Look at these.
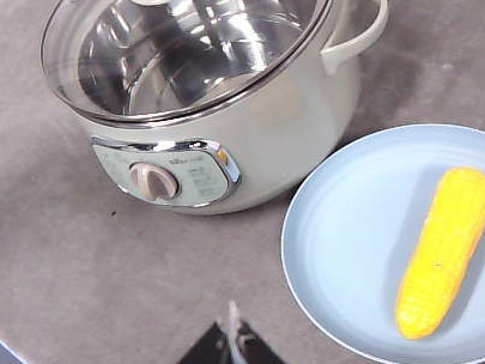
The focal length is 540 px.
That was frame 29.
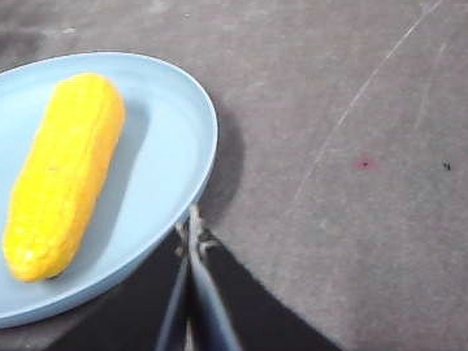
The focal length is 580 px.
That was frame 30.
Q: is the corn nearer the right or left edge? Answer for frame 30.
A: Left
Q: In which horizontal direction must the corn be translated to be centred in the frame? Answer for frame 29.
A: Left
